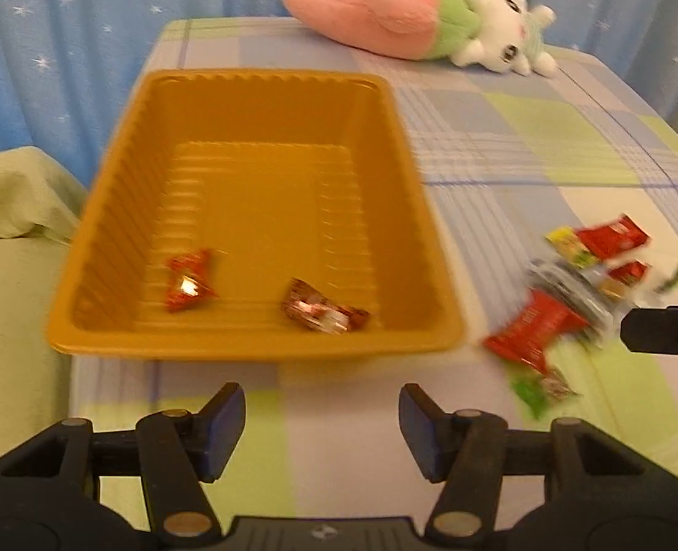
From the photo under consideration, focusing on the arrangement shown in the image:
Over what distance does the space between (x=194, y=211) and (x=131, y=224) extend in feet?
0.212

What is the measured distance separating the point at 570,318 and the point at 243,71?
324mm

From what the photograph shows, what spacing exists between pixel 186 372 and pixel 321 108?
9.99 inches

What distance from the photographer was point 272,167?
38.6 centimetres

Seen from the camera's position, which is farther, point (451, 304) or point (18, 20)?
point (18, 20)

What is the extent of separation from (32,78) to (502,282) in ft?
2.738

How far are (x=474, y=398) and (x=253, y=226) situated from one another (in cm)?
20.1

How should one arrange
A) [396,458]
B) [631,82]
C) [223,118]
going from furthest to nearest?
[631,82], [223,118], [396,458]

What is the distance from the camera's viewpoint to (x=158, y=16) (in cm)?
64.9

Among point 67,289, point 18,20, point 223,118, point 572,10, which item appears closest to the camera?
point 67,289

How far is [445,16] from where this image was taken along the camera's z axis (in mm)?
490

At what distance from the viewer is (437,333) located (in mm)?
224

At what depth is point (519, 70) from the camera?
59.5 centimetres

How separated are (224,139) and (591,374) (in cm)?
36.1

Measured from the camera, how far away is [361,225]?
0.353 meters

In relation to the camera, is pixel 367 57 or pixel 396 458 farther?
pixel 367 57

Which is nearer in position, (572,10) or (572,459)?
(572,459)

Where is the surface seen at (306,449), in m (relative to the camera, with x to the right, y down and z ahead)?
(-0.017, 0.097, 0.243)

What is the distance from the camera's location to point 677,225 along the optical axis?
1.398 ft

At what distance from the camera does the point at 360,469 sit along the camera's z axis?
23.9 cm

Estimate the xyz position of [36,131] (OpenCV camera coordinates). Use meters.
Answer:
(-0.597, -0.288, 0.735)

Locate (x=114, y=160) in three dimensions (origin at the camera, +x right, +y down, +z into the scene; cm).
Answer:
(-15.1, -7.9, 27.8)

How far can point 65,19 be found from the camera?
60.0cm
